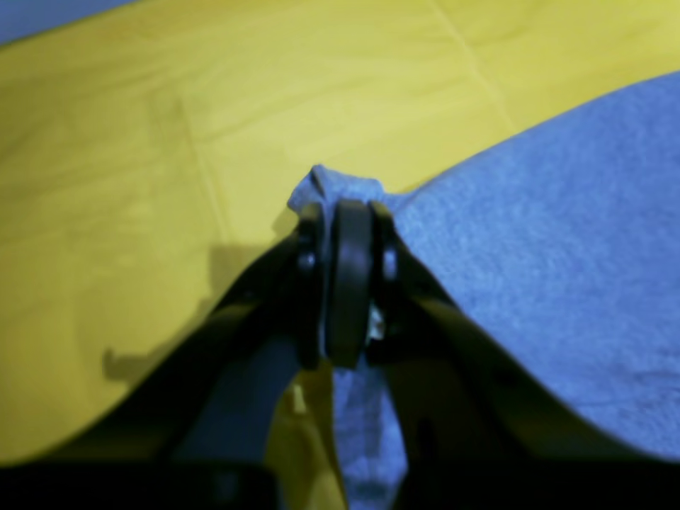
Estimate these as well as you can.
Who's farther from the camera here, pixel (x=654, y=391) or pixel (x=107, y=183)?
Answer:
pixel (x=107, y=183)
What's the distance from my viewpoint to pixel (x=448, y=115) (cm)? Number only.
Answer:
26.4
Tell me if pixel (x=481, y=220) is beyond 47 centimeters from the camera. Return a boolean.
Answer:
False
Next: pixel (x=23, y=377) or pixel (x=25, y=38), which is closer to the camera?
Answer:
pixel (x=23, y=377)
Tell me how far into the scene pixel (x=409, y=61) sits, measured from the camera. (Unit: cm) Number only.
Answer:
28.0
Measure how far pixel (x=107, y=183) and pixel (x=23, y=377) are from each other. (Unit: cm) Number only.
Answer:
13.1
